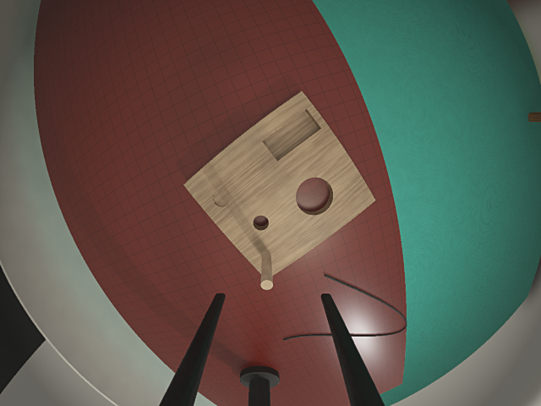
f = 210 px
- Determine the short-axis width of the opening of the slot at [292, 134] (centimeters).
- 3.1 centimeters
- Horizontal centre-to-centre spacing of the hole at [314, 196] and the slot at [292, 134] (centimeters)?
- 8.3 centimeters
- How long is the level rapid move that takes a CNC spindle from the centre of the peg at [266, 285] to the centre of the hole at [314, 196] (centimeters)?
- 10.2 centimeters
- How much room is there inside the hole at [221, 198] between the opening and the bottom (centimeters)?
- 0.3 centimeters
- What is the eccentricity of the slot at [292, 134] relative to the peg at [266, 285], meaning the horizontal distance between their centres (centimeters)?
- 16.1 centimeters
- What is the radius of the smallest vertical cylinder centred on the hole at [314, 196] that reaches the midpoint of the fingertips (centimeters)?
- 6.5 centimeters
